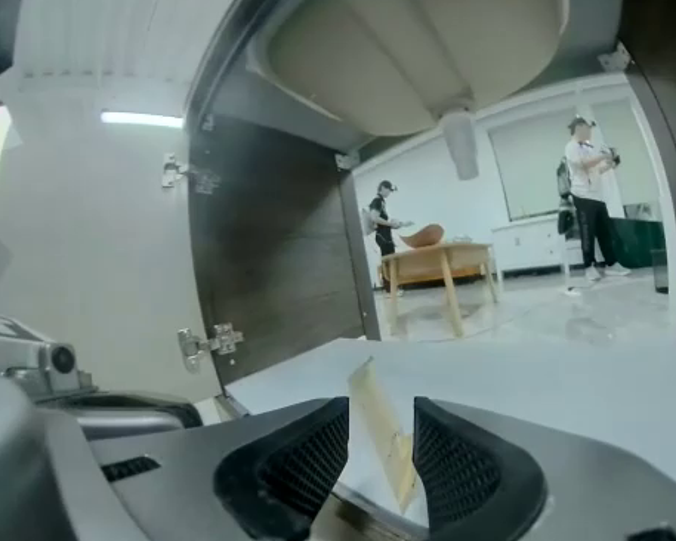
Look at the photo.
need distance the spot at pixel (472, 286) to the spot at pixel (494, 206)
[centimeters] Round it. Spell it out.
one hundred fifty-six centimetres
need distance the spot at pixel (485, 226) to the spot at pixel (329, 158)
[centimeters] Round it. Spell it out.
three hundred fifty-eight centimetres
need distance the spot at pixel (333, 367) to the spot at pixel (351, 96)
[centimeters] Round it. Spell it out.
forty-four centimetres
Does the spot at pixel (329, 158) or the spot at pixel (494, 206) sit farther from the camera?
the spot at pixel (494, 206)
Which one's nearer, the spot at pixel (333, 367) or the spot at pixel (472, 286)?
the spot at pixel (333, 367)
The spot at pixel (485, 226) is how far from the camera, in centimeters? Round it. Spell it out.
three hundred nineteen centimetres
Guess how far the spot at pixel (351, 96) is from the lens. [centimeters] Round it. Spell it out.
thirty centimetres
